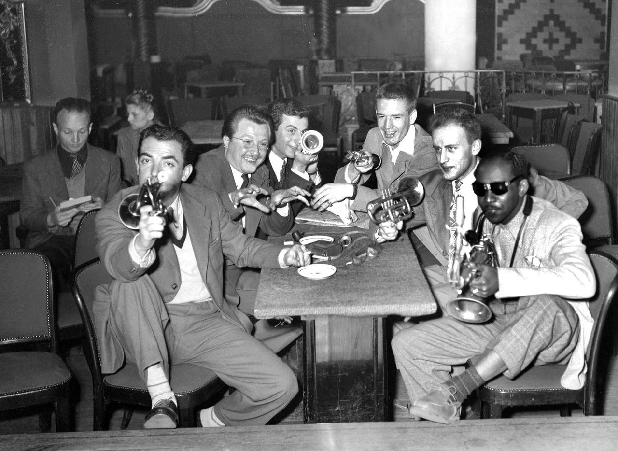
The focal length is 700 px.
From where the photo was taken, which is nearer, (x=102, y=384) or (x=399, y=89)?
(x=102, y=384)

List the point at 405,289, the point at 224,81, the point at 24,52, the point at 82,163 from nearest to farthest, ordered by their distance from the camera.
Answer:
1. the point at 405,289
2. the point at 82,163
3. the point at 24,52
4. the point at 224,81

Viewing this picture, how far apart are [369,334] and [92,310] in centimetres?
116

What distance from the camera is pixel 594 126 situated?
5.39 metres

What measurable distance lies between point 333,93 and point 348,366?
9.22 metres

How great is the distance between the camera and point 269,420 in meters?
3.35

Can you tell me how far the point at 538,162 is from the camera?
16.2 feet

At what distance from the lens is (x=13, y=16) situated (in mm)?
7199

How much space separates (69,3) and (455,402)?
686 cm

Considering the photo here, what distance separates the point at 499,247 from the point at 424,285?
54cm

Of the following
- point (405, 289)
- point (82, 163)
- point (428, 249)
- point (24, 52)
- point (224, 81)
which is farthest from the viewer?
point (224, 81)

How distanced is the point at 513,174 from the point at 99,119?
7403 millimetres

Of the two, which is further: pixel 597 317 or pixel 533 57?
pixel 533 57

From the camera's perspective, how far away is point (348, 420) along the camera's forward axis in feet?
9.14

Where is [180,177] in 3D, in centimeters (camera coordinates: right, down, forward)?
(-57, -21, 312)

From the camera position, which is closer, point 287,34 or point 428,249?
point 428,249

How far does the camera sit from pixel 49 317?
3.15m

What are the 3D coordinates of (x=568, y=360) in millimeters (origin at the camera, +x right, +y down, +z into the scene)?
(1050, 547, 2846)

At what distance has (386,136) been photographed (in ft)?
13.5

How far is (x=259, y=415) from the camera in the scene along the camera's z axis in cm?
293

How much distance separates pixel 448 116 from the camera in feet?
11.2

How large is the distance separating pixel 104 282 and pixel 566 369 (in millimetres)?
1980

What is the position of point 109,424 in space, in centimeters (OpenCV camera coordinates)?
(-101, 101, 355)
